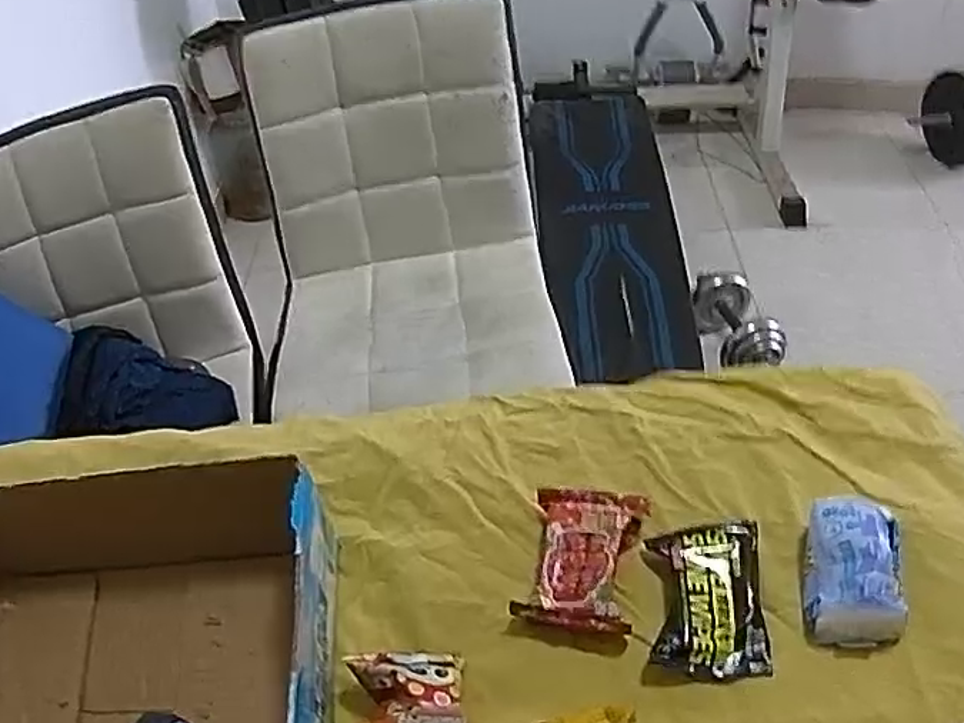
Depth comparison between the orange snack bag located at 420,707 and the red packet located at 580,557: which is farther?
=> the red packet
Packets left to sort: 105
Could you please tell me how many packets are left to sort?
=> There are 105 packets left to sort.
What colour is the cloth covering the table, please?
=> Mustard yellow
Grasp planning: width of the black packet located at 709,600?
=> 68 millimetres
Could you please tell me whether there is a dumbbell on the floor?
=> Yes, there is a dumbbell on the floor behind the table.
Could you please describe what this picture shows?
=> Several small packets and an open cardboard box sit on a cloth-covered table, with padded chairs and exercise equipment behind it.
